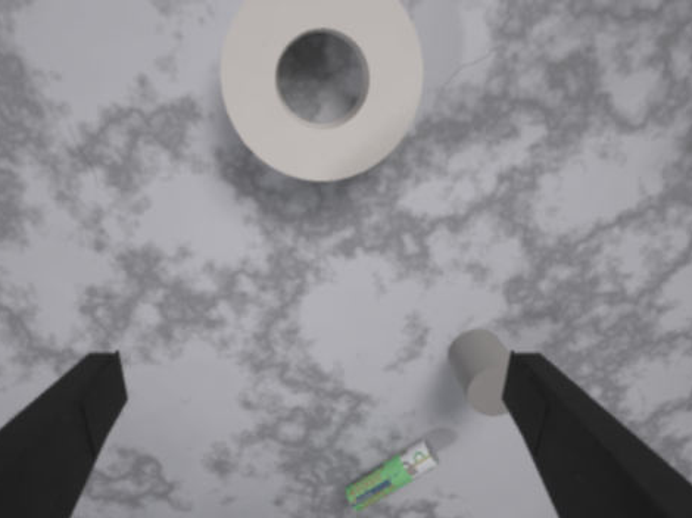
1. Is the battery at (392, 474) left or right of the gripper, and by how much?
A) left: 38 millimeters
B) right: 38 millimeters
B
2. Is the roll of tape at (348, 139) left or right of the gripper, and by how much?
Right: 12 millimeters
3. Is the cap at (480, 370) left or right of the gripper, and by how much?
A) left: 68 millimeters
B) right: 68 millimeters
B
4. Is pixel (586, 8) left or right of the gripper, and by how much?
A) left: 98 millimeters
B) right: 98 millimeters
B
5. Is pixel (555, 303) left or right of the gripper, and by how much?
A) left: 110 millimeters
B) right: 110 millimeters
B
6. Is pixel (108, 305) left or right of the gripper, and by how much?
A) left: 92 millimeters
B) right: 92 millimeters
A
